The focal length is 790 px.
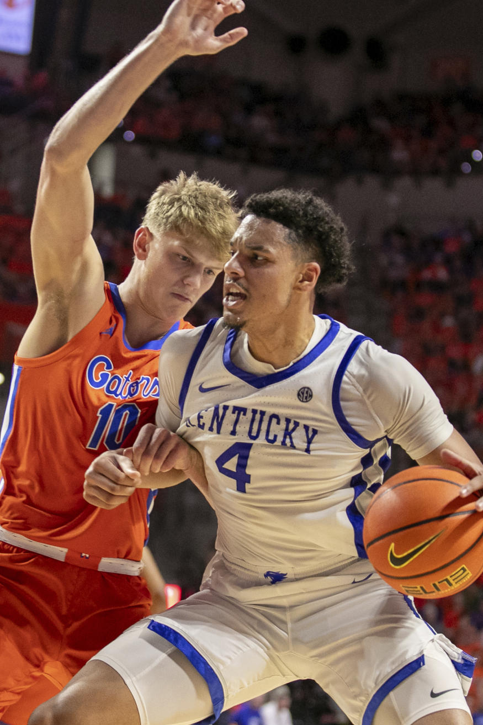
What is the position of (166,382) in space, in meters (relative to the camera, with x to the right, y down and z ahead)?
(-0.28, 0.08, 2.92)

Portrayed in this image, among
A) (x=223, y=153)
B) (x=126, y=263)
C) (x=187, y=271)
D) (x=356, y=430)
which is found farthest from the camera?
(x=223, y=153)

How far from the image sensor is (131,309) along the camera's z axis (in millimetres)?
3198

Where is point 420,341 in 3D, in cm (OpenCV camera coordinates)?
(299, -35, 1312)

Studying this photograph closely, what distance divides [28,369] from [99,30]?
52.6 ft

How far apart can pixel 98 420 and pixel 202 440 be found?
1.35 ft

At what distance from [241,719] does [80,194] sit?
22.0 feet

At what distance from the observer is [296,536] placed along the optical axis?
106 inches

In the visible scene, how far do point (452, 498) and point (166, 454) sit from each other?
93cm

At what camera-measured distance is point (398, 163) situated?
15.9 meters

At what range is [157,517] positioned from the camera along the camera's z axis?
404 inches

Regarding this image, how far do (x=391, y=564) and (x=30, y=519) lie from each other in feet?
4.37

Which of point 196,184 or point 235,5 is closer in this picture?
point 235,5

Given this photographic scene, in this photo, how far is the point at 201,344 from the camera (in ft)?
9.69

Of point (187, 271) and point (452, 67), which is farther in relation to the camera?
point (452, 67)

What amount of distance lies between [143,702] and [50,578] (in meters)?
0.61

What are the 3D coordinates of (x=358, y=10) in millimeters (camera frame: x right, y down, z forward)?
(2683, -8059, 18039)

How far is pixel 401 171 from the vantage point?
15.7 m

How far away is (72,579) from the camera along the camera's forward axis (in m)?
2.84

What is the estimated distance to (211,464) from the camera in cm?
281

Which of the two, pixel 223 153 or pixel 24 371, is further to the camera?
pixel 223 153

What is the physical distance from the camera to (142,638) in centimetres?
255

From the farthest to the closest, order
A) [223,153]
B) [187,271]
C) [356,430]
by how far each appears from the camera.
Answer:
[223,153]
[187,271]
[356,430]
